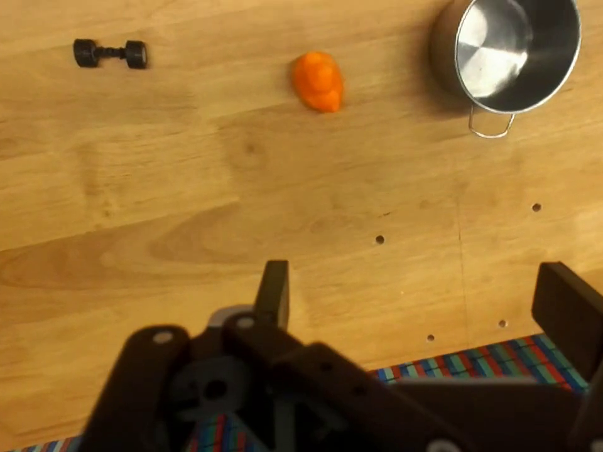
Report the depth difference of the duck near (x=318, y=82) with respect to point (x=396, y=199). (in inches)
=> -3.2
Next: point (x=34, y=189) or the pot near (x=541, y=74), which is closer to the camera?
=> pot near (x=541, y=74)
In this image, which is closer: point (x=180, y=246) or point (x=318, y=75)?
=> point (x=318, y=75)
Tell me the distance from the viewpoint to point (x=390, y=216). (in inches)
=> 17.3
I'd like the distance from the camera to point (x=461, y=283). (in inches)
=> 18.5
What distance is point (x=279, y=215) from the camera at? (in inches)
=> 17.1
